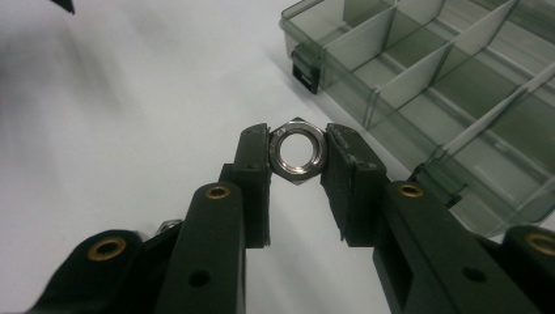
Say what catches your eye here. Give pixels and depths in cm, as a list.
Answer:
- open grey compartment box (445, 84): 20.0 cm
- steel hex nut (299, 151): 19.9 cm

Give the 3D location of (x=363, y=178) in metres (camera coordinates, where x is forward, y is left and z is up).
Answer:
(0.077, -0.023, -0.006)

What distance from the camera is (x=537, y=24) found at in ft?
0.624

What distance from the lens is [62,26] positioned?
30.3 cm

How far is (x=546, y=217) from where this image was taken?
12.4 cm

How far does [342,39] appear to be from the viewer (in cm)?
18.8

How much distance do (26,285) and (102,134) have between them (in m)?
0.112

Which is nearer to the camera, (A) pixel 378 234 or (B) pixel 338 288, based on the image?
(A) pixel 378 234

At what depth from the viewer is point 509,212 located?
5.22 inches

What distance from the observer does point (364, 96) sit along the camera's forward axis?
0.174 meters

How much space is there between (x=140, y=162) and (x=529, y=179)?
0.843 ft

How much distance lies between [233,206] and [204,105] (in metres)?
0.176

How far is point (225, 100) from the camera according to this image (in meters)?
0.229

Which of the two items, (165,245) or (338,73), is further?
(338,73)

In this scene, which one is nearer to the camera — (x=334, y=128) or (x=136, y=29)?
(x=334, y=128)

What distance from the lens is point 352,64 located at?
218 mm

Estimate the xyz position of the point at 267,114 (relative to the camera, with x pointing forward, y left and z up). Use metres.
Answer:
(0.218, 0.007, 0.032)

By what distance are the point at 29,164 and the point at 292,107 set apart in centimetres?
21.0
